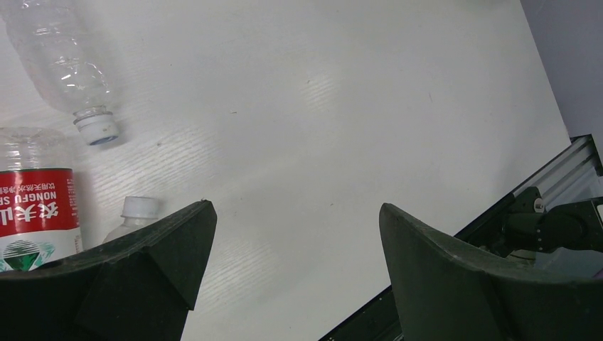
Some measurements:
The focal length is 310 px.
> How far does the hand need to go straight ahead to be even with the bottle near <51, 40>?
20.9 cm
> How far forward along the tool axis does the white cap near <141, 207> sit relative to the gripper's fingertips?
7.1 cm
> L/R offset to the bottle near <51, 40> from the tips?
25.0 cm to the left
